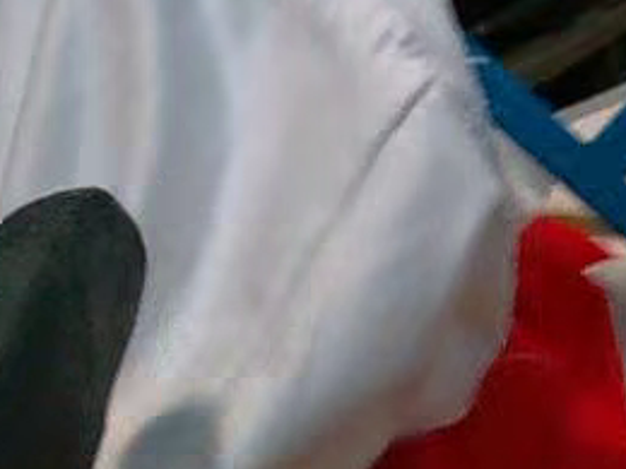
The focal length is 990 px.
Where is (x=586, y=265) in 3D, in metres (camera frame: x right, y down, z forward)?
(0.072, 0.008, 0.258)

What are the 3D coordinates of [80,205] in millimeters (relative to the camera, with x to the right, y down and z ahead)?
(-23, -3, 95)

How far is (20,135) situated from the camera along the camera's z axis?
0.477 feet

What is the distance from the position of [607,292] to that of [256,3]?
145 mm

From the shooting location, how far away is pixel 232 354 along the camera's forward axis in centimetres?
11.8

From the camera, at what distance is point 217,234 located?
12.9 cm

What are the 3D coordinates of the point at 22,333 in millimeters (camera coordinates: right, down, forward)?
(-21, 7, 72)

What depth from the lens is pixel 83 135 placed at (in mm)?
137

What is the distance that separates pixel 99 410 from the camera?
87mm

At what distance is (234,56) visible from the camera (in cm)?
14.1

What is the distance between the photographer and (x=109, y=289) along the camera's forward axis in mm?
91

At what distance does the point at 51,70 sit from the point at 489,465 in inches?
5.00

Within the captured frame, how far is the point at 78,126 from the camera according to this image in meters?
0.138

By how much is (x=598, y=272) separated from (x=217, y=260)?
15.5 cm

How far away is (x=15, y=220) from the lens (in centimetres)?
9.2
